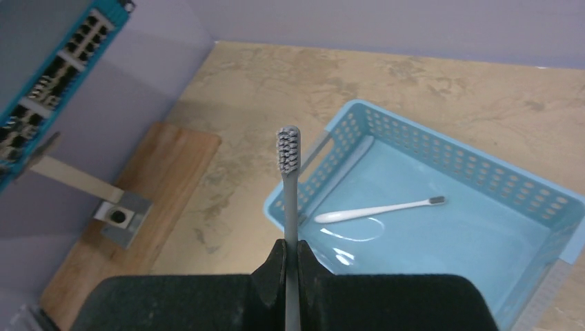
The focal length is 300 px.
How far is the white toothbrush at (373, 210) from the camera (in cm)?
41.1
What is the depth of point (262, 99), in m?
0.623
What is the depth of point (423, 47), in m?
0.507
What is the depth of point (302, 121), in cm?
55.6
